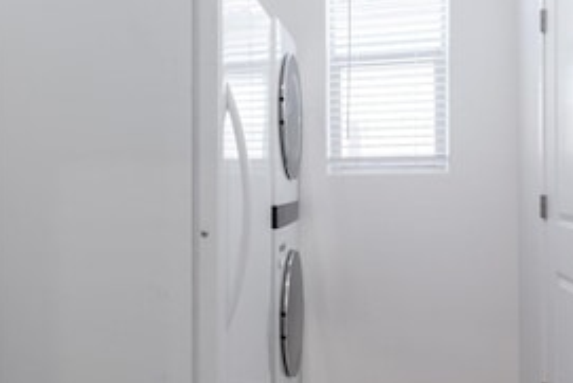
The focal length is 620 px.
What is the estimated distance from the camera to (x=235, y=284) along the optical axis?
1.88 m

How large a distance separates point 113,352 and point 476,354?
201 cm

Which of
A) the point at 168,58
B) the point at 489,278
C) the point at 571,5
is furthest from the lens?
the point at 489,278

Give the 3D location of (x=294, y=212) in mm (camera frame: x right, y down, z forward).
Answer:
(17, 98, 2892)

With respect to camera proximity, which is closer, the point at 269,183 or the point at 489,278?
the point at 269,183

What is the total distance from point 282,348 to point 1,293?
1.20 metres

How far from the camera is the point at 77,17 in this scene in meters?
1.75

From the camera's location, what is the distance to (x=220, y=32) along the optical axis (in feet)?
5.63

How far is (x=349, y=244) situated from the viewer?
3.23 metres

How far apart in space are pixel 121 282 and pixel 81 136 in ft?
1.45

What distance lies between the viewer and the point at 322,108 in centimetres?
325

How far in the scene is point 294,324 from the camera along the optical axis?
275 centimetres

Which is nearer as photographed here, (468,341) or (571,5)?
(571,5)

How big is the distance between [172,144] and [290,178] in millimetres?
1114

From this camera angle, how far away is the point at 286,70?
259 centimetres

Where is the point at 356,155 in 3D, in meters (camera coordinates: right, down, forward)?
(0.32, -0.18, 3.25)

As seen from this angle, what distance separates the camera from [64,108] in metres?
1.75

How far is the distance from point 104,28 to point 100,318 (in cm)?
84

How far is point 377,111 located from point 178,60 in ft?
5.65

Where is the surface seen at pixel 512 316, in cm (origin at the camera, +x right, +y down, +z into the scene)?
(101, 59, 315)

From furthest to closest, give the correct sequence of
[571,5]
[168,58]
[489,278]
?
[489,278] → [571,5] → [168,58]

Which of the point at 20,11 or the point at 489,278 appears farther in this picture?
the point at 489,278

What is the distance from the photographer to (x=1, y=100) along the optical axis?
178 centimetres
